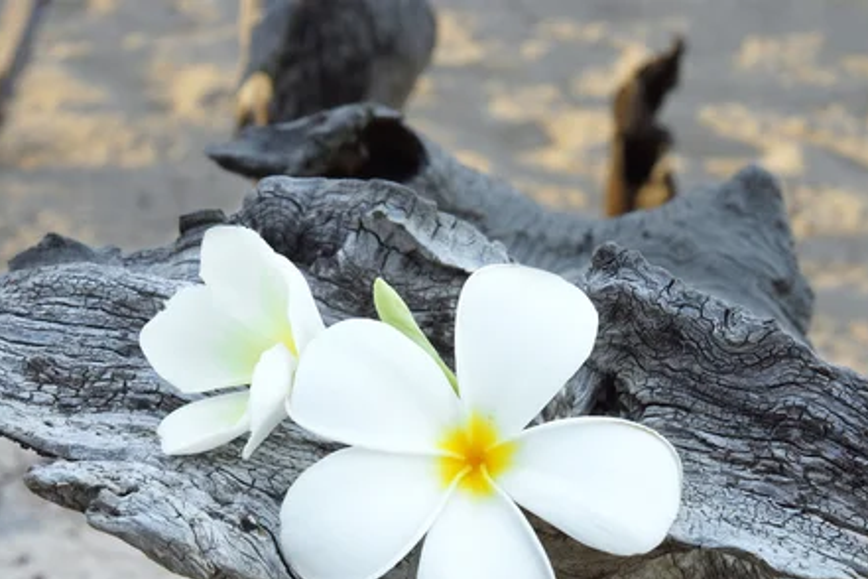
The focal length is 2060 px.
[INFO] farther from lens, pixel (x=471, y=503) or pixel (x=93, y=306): pixel (x=93, y=306)
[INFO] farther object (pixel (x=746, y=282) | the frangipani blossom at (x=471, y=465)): pixel (x=746, y=282)
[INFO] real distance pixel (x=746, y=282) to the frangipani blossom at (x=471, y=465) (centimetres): 20.7
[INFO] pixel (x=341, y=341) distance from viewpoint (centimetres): 39.5
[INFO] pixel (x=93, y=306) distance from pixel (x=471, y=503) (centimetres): 12.8
